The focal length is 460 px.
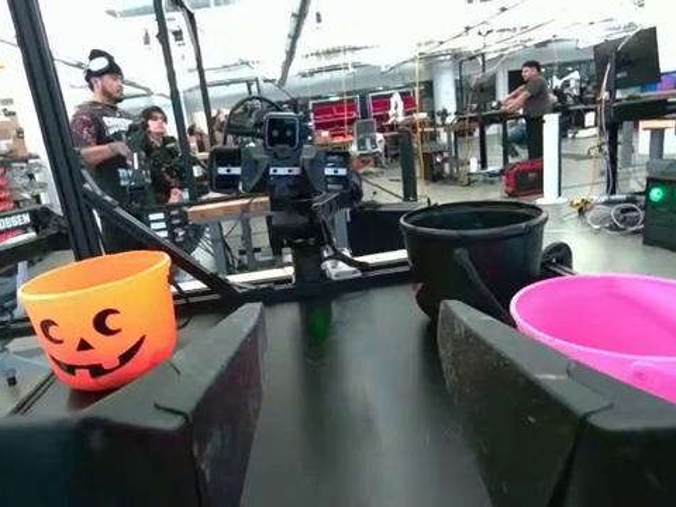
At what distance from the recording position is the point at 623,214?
3.77 metres

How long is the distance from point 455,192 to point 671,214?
2418 mm

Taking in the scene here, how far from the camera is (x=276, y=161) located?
587 millimetres

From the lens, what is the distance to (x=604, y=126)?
3.71m

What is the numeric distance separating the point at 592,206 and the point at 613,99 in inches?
36.89

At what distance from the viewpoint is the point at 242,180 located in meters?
0.60

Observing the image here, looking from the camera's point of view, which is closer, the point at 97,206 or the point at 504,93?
the point at 97,206

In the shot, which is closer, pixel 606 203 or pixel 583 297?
pixel 583 297

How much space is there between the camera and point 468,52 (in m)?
5.42

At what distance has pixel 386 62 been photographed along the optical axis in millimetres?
5313

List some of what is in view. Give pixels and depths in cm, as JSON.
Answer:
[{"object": "white TROSSEN label", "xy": [9, 223], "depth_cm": 81.2}]

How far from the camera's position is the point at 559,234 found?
3.94 meters

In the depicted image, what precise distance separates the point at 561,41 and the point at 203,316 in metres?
5.91

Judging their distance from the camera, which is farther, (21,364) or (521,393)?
(21,364)

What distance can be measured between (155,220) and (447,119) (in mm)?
4301

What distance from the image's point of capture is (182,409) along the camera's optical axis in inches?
2.32

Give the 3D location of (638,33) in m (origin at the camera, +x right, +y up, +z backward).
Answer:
(2.190, 1.613, -3.494)

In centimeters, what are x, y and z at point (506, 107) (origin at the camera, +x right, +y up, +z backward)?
(183.6, 160.4, -516.7)
